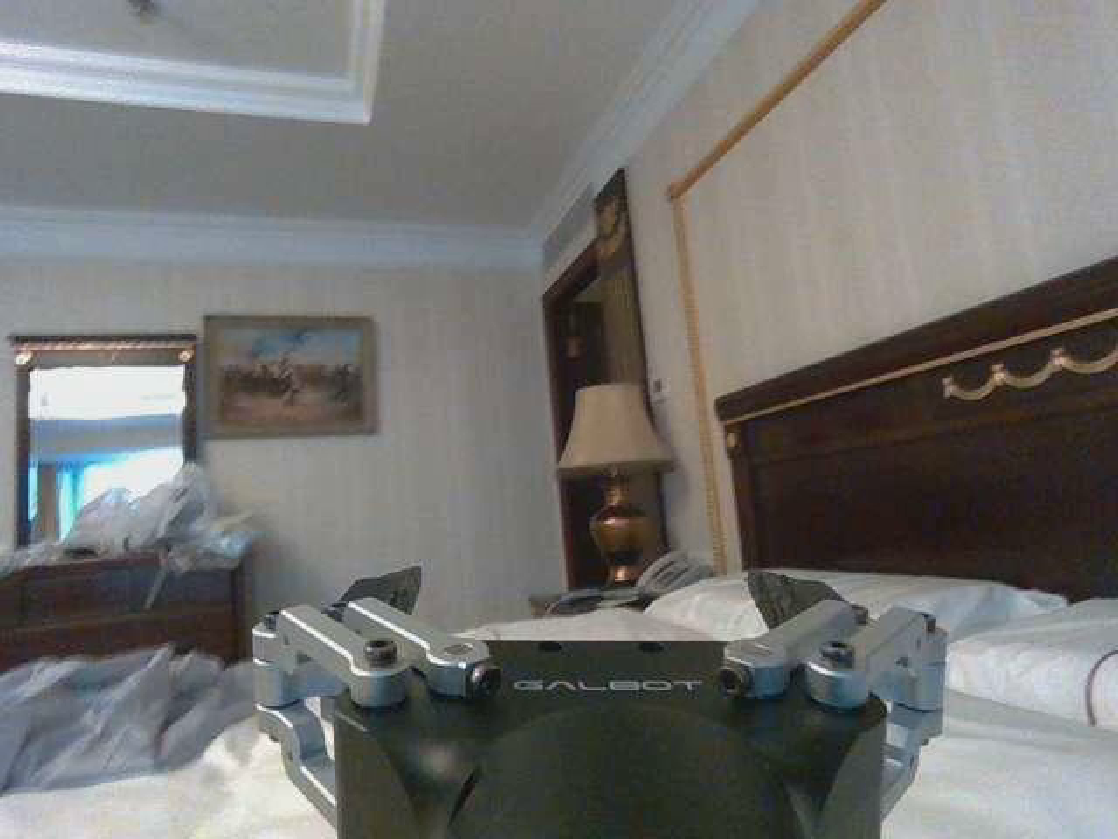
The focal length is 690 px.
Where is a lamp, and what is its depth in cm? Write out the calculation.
Position in the image: (615, 444)
Endpoints: (581, 388), (647, 540)
Span in pixels = √((647 - 581)² + (540 - 388)²) = 166 px
Physical span ≈ 59.9 cm
Distance from the camera = focal length × physical span / span in pixels = 690 × 59.9 / 166 = 249.0 cm
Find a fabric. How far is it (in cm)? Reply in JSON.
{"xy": [1050, 663], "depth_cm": 75.4}
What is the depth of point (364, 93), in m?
2.618
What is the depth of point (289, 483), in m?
3.356
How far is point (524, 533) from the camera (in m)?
3.683
